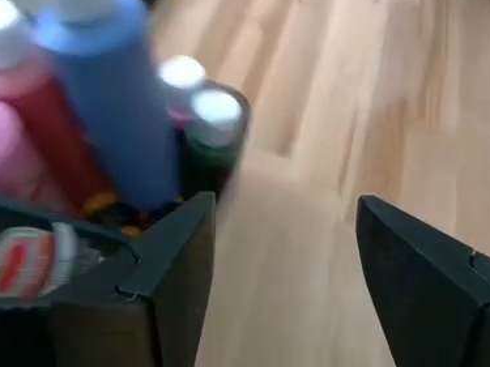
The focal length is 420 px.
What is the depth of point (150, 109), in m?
0.22
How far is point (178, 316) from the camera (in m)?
0.07
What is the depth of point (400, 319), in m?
0.08
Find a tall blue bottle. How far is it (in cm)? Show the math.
Pixel: (92, 24)
Edge pixels: (65, 91), (149, 45)
Size in pixels = sqrt((149 - 65)^2 + (91 - 45)^2) = 96 px
Physical size: about 4.4 cm
Depth = focal length * physical size / size in pixels = 420 * 4.4 / 96 = 19.3 cm
